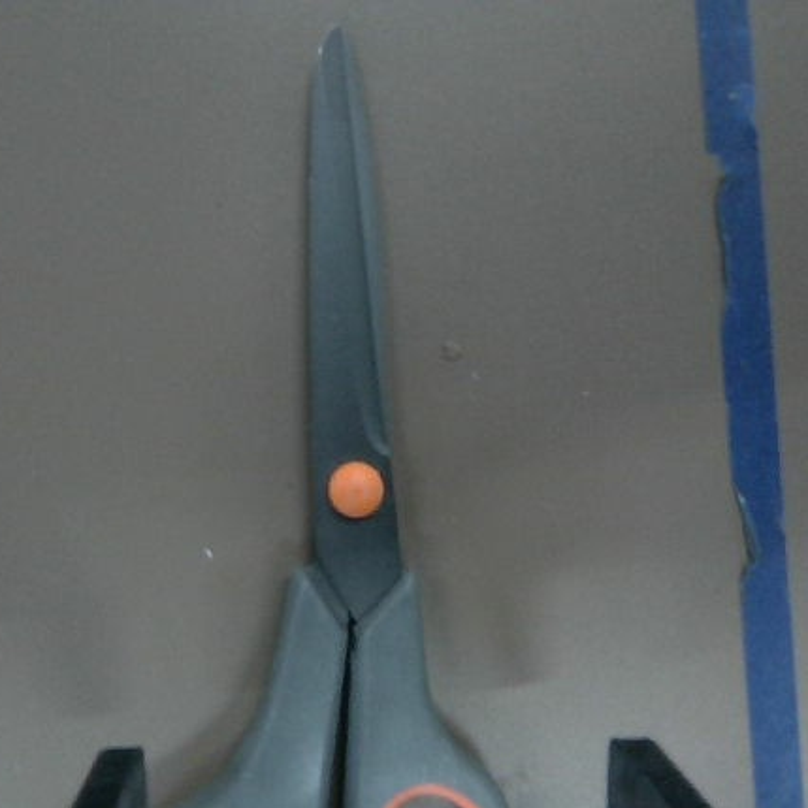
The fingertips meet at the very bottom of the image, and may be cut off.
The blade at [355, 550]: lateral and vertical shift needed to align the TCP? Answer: left: 0.1 inches and up: 1.6 inches
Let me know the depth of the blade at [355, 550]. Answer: 6.4 inches
